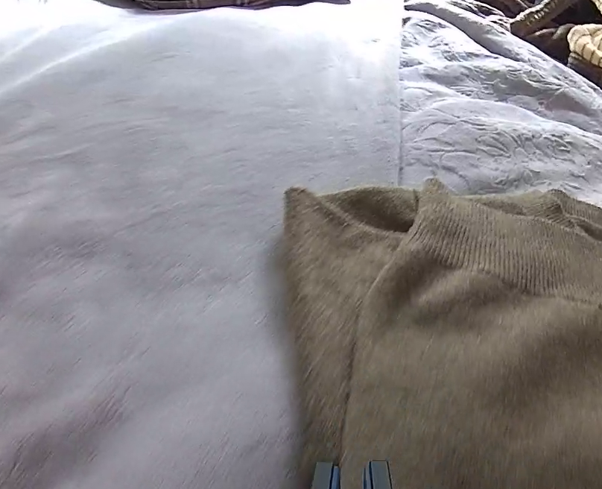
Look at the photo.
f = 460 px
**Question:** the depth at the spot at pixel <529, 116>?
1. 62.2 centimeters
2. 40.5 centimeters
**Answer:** 2

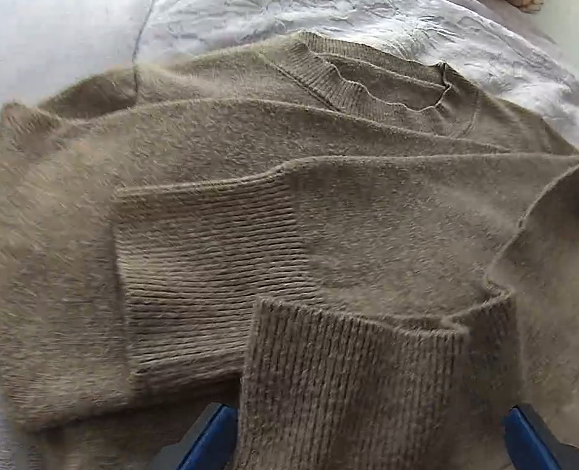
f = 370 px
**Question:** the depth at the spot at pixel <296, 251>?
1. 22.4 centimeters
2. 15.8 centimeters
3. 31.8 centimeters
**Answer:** 2

